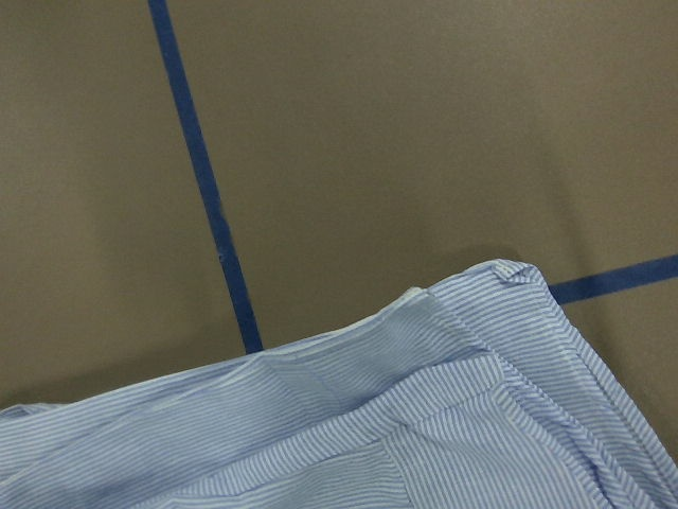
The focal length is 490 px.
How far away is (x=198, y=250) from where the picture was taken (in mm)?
254

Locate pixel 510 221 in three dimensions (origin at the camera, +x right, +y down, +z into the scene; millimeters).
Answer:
(78, -15, 226)

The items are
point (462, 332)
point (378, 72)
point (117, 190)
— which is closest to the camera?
point (462, 332)

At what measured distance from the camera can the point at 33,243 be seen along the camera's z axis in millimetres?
271

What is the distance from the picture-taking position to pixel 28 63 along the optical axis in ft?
0.89

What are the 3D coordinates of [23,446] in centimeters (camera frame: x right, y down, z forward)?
(-16.2, 9.9, 24.9)

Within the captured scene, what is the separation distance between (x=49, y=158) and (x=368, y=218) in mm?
180

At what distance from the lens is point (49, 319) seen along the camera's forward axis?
0.27 m

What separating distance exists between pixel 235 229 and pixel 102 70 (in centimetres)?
11.4

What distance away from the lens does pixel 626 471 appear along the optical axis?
0.21 metres

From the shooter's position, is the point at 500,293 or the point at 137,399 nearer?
the point at 500,293

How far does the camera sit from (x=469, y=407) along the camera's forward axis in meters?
0.21

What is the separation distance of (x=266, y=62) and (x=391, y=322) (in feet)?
0.47

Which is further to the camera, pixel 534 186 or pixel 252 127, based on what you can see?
pixel 252 127

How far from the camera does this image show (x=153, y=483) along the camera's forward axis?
0.795ft

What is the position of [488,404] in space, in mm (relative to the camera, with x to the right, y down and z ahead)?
(66, 67, 216)

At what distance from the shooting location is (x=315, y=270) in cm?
24.2

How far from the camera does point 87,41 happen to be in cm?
26.4

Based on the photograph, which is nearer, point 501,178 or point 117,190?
point 501,178

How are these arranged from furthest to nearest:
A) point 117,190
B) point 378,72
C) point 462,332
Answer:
point 117,190 > point 378,72 > point 462,332

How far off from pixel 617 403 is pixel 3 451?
0.30m

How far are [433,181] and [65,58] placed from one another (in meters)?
0.21

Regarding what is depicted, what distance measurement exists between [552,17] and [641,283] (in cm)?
12.6
